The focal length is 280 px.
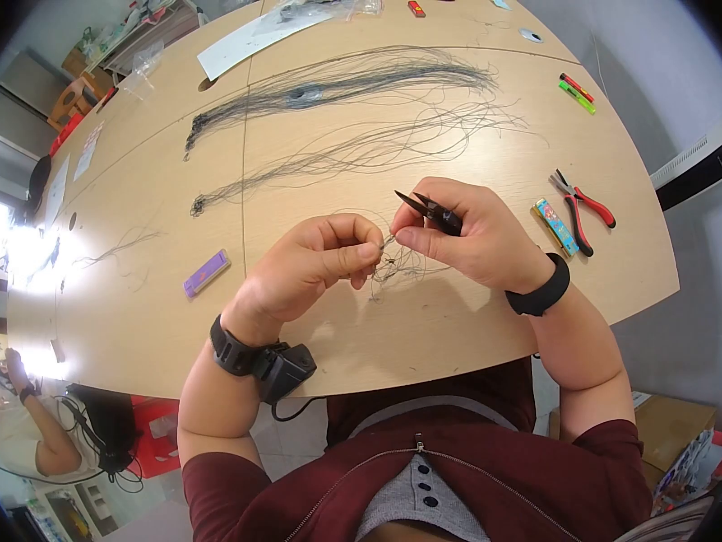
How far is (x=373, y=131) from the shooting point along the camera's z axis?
0.33 m

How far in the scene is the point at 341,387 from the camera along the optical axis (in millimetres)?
279

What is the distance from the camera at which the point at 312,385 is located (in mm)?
280

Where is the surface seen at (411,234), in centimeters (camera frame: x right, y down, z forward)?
(3.5, -2.6, 19.1)

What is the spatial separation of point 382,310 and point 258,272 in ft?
0.47

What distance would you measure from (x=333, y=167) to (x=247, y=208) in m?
0.12

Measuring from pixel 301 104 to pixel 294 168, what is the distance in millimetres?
115

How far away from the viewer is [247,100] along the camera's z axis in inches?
14.19

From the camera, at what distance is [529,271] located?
0.18 meters

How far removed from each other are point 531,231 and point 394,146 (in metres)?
0.20

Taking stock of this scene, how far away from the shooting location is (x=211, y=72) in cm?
39.4

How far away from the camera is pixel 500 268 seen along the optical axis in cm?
17.5

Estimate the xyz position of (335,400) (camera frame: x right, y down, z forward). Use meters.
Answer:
(-0.048, 0.244, 0.480)

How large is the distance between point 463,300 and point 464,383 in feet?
0.59

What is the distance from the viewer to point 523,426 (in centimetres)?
38.0

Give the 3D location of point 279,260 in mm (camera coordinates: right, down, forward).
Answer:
(-58, -8, 193)

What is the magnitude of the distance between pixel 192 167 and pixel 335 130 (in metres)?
0.23

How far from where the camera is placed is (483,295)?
0.929ft
